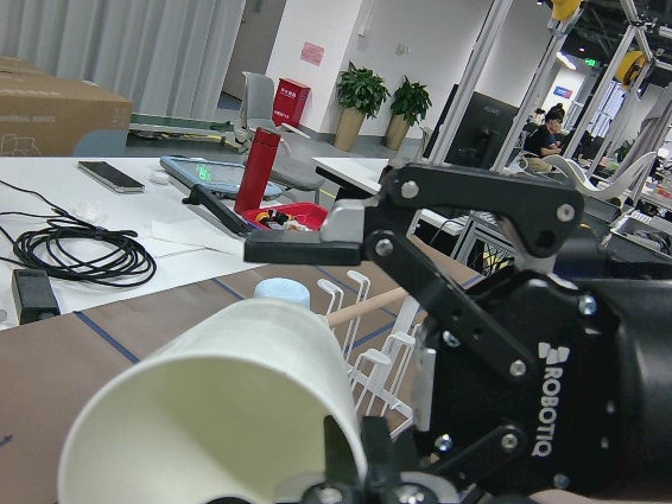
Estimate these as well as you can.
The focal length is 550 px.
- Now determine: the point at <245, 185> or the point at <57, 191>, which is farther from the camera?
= point at <245, 185>
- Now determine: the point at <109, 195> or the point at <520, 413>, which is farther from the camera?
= point at <109, 195>
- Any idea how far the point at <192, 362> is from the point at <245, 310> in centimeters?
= 2.9
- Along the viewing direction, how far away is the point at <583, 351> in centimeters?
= 18.0
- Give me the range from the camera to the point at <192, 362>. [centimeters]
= 19.4
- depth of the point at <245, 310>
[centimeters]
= 18.6
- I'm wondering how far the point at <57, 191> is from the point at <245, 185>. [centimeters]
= 42.2
